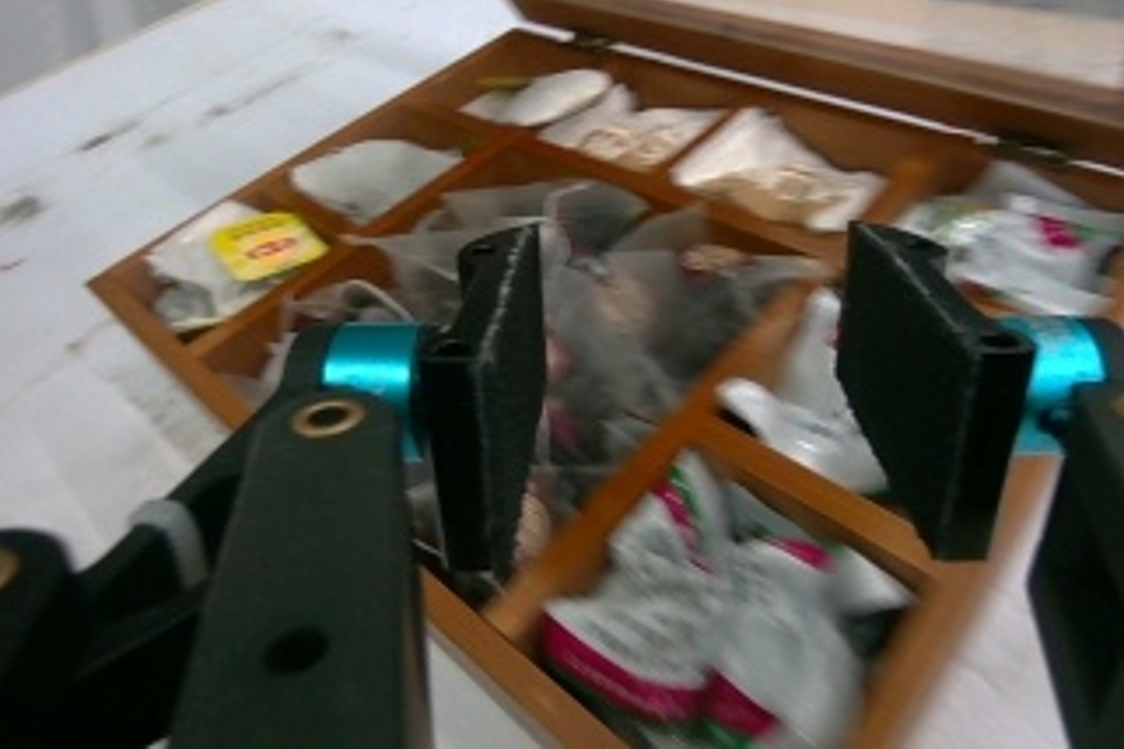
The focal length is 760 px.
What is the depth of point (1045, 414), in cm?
8.3
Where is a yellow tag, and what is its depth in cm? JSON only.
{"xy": [271, 243], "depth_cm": 23.9}
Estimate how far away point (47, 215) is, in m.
0.381
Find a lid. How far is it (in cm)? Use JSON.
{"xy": [1052, 26], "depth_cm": 18.0}
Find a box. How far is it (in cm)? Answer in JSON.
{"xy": [929, 75], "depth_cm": 21.9}
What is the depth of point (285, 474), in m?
0.067
